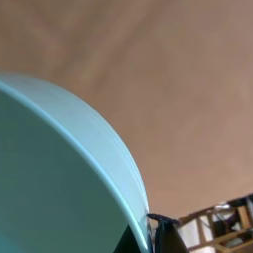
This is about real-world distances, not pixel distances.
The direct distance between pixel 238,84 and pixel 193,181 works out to 6.8 inches.
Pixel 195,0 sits 8.6 inches from the camera.
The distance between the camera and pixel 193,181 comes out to 16.3 inches.
